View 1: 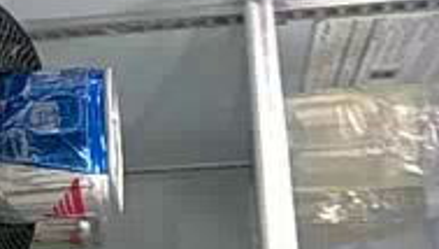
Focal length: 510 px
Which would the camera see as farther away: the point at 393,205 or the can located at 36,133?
The point at 393,205
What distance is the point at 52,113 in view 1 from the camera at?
Approximately 14.4 cm
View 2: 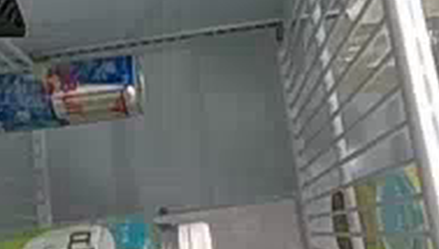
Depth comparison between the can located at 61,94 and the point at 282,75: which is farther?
The point at 282,75
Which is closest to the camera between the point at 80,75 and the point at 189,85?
The point at 80,75
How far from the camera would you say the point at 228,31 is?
Approximately 56.4 cm
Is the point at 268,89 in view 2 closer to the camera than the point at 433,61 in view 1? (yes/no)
No
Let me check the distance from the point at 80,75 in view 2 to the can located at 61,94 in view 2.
Approximately 2.1 cm
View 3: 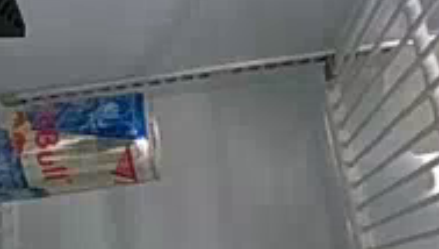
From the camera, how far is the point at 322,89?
Approximately 45.8 cm
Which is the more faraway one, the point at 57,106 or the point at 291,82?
The point at 291,82
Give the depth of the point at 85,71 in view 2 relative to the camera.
Approximately 40.8 cm
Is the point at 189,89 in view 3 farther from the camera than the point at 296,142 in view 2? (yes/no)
No
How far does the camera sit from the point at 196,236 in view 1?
Approximately 58.7 cm
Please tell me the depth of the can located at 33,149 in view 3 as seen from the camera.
Approximately 26.2 cm
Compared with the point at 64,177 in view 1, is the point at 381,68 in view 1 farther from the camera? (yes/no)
Yes
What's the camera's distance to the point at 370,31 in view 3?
Approximately 35.4 cm
